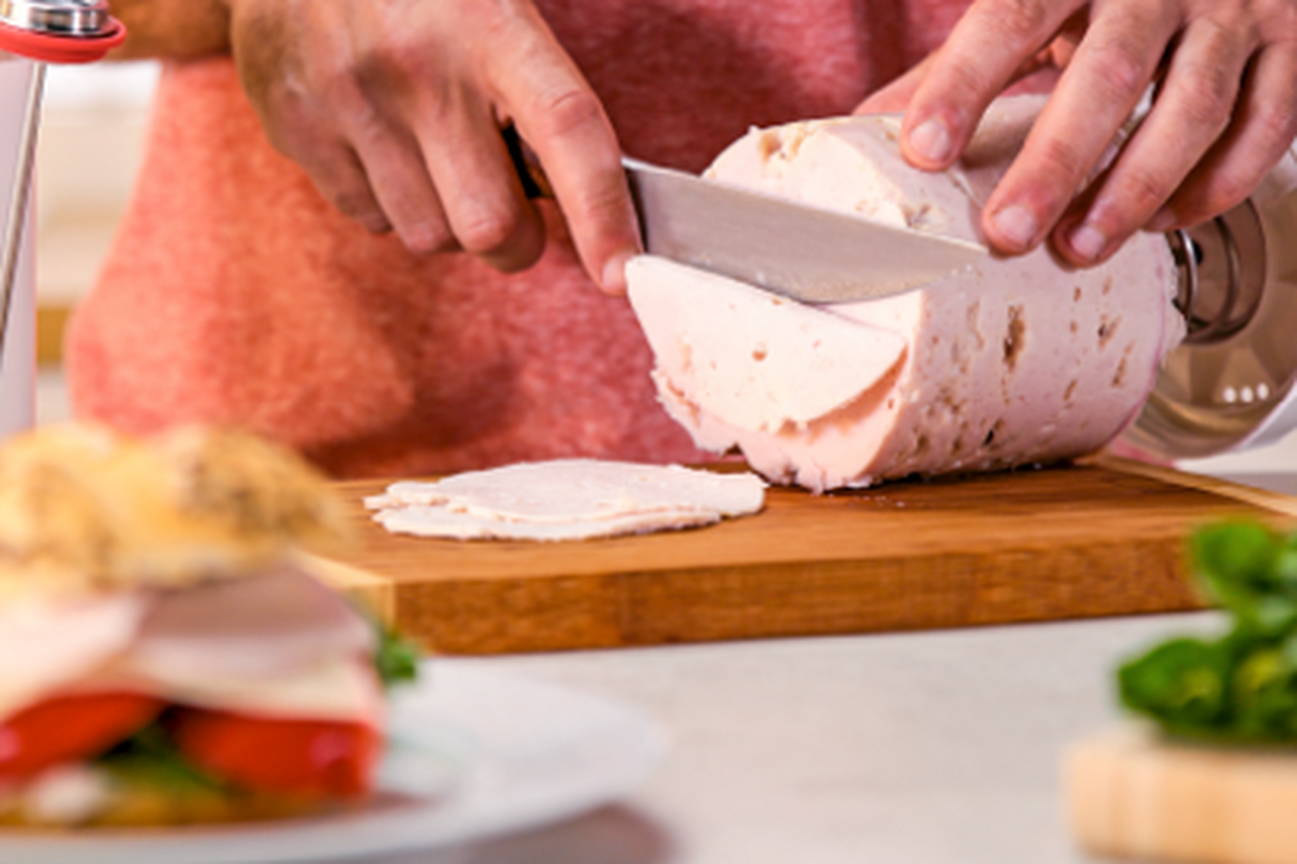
Tell me how far it is between the cheese slice at 80,648 and the knife at 774,237. (Unit: centimeters) No need to be exact.
Answer:
approximately 41 centimetres
distance camera the ham loaf at 937,337
(Unit: centimeters) No need to be exact.
Answer:
approximately 100 centimetres
Camera-to-knife at 774,237 range, in centimeters? No need to be exact.
Answer:
approximately 101 centimetres
